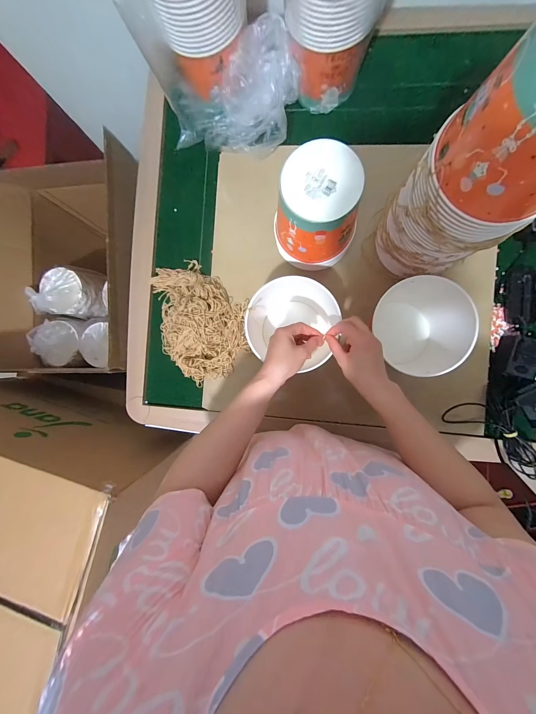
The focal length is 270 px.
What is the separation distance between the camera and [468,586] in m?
0.210

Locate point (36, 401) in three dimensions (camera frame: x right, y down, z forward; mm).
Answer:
(-641, 124, 753)

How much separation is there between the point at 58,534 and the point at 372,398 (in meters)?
0.804

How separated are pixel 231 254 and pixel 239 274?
0.050 metres

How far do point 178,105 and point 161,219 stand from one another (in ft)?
0.727

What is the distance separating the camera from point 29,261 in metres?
1.061

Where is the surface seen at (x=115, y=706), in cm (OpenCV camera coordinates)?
(-8.2, 18.9, 14.7)

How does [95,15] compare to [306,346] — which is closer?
[306,346]

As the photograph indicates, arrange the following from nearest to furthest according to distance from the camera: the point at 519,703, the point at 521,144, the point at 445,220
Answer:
1. the point at 519,703
2. the point at 521,144
3. the point at 445,220

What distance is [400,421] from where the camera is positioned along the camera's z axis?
0.388 m

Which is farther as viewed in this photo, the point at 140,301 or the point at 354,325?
the point at 140,301

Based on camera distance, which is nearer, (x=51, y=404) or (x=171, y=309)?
(x=171, y=309)

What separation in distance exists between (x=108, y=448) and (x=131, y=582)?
23.17 inches

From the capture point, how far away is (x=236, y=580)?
0.210m

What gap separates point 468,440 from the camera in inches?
22.00

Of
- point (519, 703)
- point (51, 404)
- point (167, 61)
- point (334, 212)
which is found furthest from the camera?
point (51, 404)

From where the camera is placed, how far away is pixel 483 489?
354 millimetres

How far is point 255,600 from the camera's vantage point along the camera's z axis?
19.7 cm

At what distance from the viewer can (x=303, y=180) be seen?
0.433 meters

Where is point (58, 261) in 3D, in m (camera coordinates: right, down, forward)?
(-0.859, -0.391, 1.119)

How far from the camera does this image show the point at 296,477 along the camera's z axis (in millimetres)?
307

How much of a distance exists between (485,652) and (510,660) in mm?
14

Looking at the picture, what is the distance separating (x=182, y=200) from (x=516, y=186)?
0.607 m
